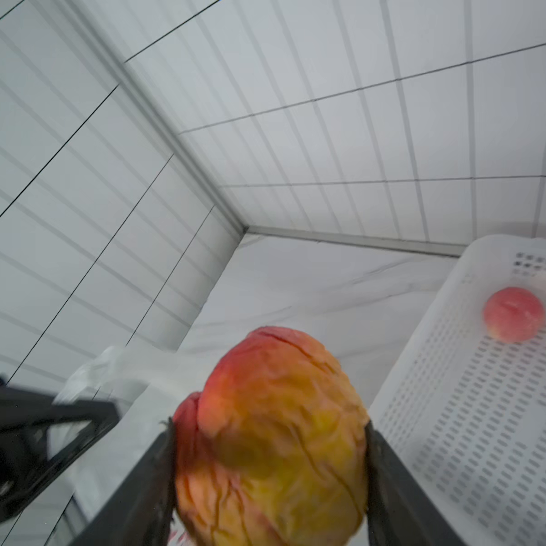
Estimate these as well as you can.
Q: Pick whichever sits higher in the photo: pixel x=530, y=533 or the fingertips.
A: the fingertips
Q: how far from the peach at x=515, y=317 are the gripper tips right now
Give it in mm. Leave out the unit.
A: 421
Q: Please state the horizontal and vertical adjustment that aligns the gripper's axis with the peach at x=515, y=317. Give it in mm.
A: right: 306 / down: 130
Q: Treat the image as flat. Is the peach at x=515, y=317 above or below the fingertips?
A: above
